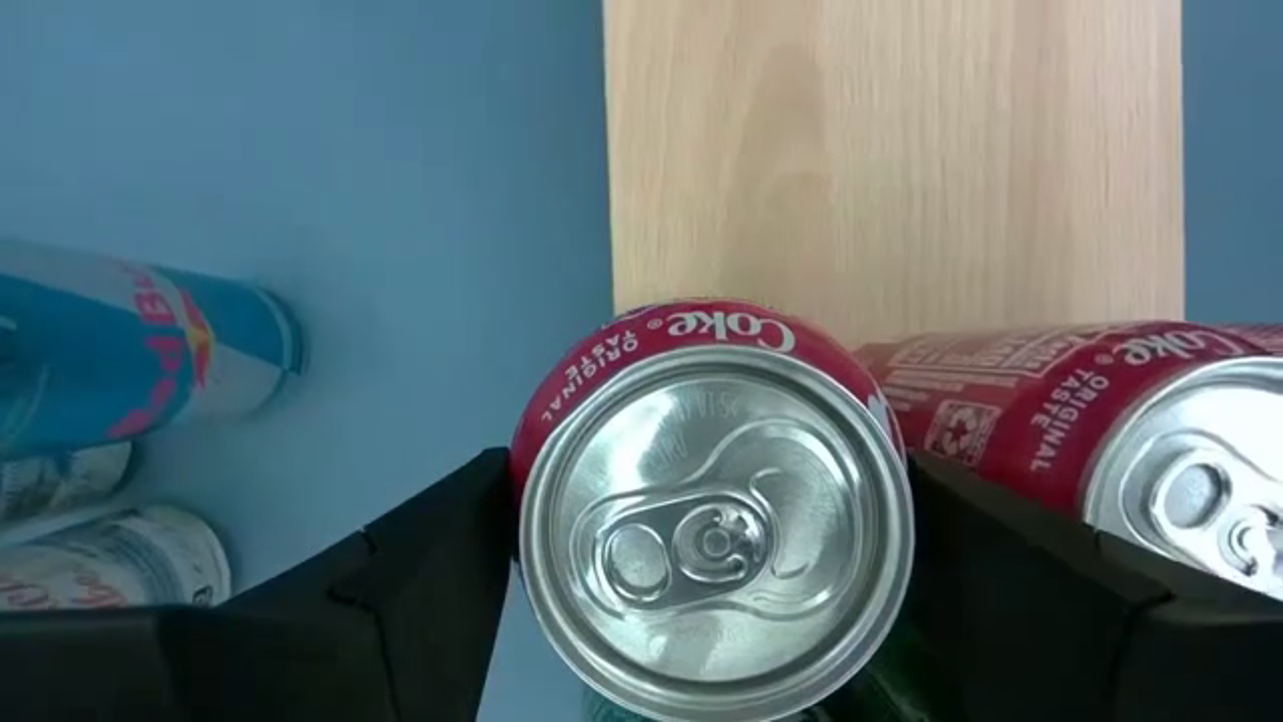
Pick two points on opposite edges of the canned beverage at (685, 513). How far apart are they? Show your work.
Actual size ≈ 5.3 cm
Opposite edges: (519, 529), (908, 494)
Size in pixels = √((908 - 519)² + (529 - 494)²) = 391 px
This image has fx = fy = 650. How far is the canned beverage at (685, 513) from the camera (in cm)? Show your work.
Depth = focal length · actual size / size in pixels = 650 · 5.3 / 391 = 8.8 cm
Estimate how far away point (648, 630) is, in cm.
8.8
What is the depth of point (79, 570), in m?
0.187
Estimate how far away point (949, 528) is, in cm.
8.8
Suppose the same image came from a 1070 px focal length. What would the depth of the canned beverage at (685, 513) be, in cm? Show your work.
Depth = focal length · actual size / size in pixels = 1070 · 5.3 / 391 = 14.5 cm
